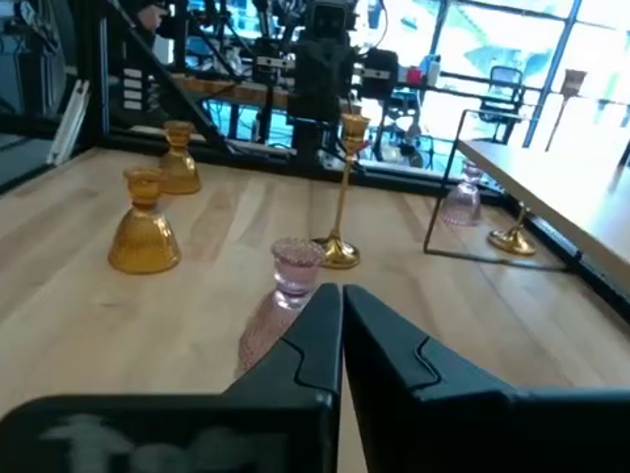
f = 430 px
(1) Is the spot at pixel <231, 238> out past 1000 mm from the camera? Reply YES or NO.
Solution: NO
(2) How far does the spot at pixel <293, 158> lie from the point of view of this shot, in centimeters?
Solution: 73.8 cm
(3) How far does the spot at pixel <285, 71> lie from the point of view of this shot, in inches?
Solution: 22.4 in
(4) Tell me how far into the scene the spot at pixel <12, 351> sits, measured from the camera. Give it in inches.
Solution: 11.3 in
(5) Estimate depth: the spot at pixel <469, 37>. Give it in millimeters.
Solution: 3667 mm
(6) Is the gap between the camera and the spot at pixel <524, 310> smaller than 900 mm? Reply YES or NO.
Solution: YES
